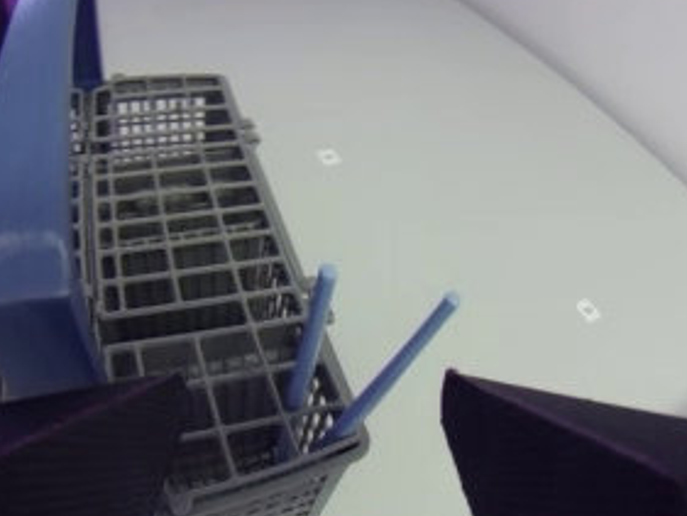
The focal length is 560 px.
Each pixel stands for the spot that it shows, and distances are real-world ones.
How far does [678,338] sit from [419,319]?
213mm

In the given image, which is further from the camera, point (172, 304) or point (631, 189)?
point (631, 189)

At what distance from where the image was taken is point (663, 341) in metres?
0.366

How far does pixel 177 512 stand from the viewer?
0.142m

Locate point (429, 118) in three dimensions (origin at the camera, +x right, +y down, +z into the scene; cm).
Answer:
(8.1, -13.1, 51.1)

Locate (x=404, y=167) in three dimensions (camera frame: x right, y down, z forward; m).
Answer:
(0.050, -0.074, 0.451)

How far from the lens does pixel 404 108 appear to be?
0.515 meters

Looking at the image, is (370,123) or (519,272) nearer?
(519,272)

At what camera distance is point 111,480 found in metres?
0.077

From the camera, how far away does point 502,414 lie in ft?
0.271

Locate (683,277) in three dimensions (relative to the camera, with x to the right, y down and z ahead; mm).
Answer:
(295, 19, 419)

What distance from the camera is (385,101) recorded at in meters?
0.518

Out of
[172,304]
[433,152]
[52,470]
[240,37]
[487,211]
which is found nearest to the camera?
[52,470]

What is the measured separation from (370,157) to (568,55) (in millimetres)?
365

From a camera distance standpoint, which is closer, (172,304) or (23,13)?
(23,13)

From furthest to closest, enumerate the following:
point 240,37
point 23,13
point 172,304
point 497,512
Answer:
point 240,37
point 172,304
point 23,13
point 497,512

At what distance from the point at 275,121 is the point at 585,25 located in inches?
16.28

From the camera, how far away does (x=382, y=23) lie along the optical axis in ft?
2.141

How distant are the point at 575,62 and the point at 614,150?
0.511 ft

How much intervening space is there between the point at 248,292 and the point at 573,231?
330mm

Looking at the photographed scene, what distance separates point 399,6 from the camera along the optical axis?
2.316 feet

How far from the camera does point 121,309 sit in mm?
171

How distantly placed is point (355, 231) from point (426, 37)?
0.369 meters
